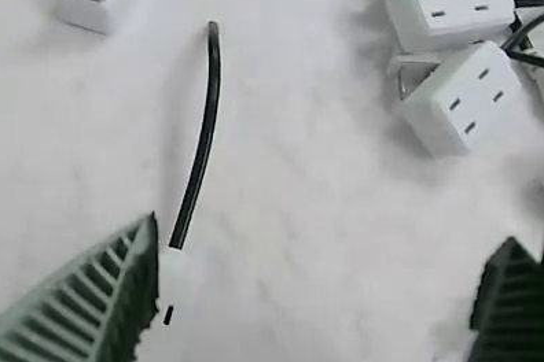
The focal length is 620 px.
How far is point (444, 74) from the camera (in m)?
0.254
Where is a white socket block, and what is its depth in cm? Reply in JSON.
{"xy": [448, 11], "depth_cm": 26.3}
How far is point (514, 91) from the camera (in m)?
0.261
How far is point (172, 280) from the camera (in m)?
0.231
